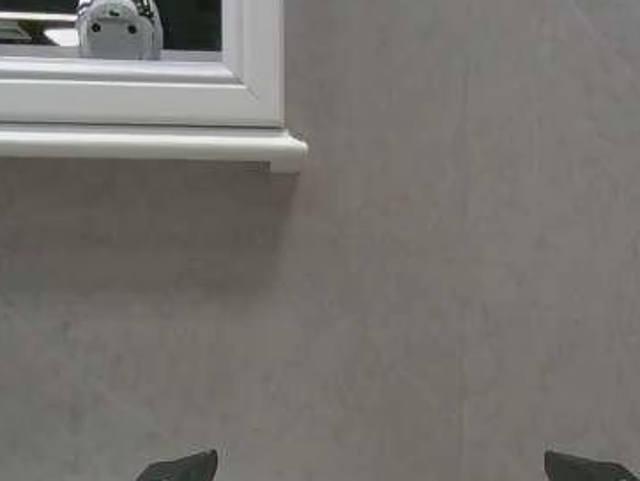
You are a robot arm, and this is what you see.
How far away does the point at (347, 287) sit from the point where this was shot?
about 675 mm
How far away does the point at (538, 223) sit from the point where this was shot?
about 686 mm
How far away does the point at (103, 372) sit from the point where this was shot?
about 659 mm
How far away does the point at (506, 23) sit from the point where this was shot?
about 685 mm
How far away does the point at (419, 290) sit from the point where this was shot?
about 679 mm
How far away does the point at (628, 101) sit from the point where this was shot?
about 691 mm
